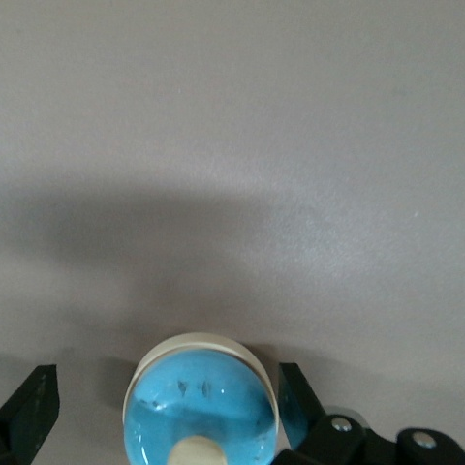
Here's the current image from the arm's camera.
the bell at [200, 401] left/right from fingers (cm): 1.3 to the right
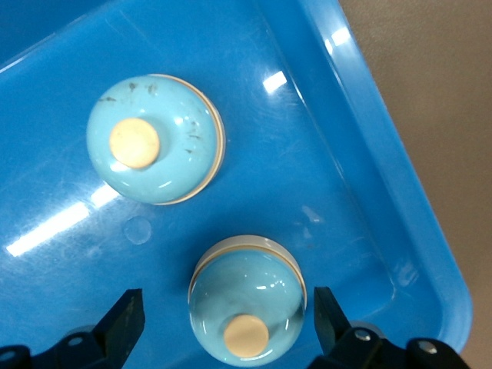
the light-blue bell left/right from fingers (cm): 1.0 to the right
